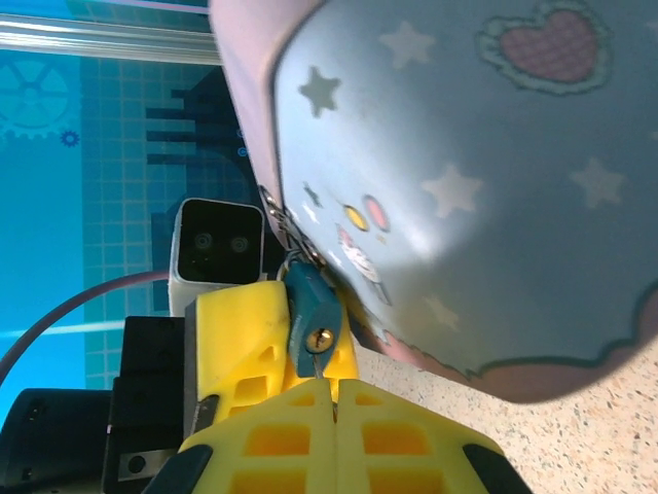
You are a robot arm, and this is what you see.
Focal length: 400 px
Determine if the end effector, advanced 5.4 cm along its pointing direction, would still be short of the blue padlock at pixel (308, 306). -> nope
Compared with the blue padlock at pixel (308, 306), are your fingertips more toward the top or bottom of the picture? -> bottom
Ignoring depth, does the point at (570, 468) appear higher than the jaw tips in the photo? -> nope
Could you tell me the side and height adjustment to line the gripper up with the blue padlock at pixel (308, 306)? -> left: 0.8 cm, up: 0.8 cm
